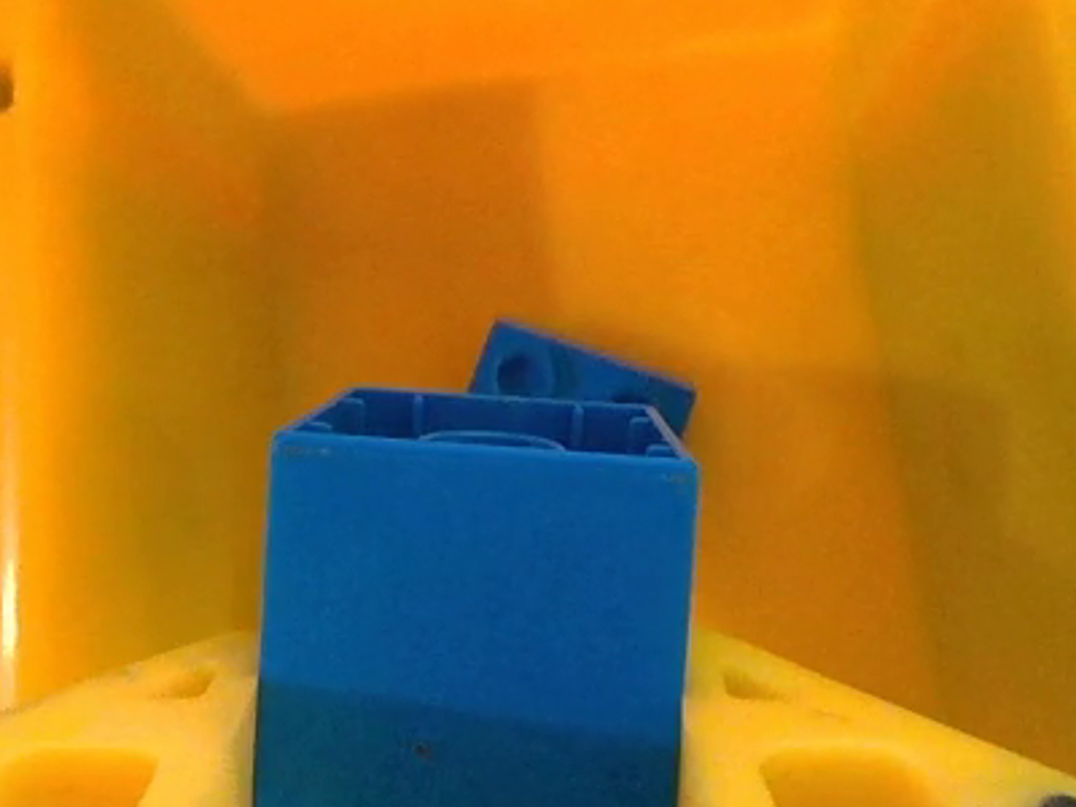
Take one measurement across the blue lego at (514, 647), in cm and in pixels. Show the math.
Actual size: about 3.0 cm
Edges: (261, 636), (686, 655)
Apparent size = sqrt((686 - 261)^2 + (655 - 636)^2) = 425 px
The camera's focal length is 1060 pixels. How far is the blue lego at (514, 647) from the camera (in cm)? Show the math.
Depth = focal length * actual size / apparent size = 1060 * 3.0 / 425 = 7.5 cm
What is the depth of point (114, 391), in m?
0.121
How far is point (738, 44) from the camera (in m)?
0.173
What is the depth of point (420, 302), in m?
0.179
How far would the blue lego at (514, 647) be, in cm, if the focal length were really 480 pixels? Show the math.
Depth = focal length * actual size / apparent size = 480 * 3.0 / 425 = 3.4 cm
